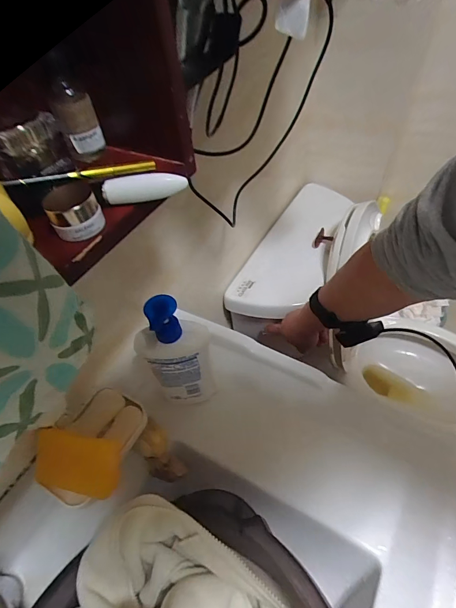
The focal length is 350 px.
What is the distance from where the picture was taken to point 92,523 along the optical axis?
1.387 ft

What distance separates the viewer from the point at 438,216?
0.284 m

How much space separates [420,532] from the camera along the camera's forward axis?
37.9 centimetres

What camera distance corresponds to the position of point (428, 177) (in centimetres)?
108.7

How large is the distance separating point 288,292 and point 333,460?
0.397 metres

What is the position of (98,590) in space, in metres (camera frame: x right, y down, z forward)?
(-0.140, 0.310, 0.375)

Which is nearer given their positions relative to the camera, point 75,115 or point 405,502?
point 75,115

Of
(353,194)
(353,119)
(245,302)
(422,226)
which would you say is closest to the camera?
(422,226)

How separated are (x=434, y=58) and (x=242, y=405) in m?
0.936

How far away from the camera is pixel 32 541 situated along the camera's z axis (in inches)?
16.32

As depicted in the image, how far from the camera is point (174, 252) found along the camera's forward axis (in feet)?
1.875

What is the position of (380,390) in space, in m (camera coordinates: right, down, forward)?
(0.487, 0.277, 1.107)

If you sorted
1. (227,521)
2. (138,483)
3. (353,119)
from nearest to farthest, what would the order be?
(227,521) → (138,483) → (353,119)

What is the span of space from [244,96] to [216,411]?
20.52 inches

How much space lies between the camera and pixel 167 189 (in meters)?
0.266

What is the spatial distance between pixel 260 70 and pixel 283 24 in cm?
33.2

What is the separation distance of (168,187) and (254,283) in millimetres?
525

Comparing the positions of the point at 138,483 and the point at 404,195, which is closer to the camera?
the point at 138,483

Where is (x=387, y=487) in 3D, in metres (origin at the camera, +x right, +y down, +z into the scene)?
(0.188, 0.217, 0.412)

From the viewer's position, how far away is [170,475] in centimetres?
44.4

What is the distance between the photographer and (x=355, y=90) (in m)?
0.817

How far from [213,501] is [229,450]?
0.115 meters

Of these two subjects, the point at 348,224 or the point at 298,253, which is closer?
the point at 348,224
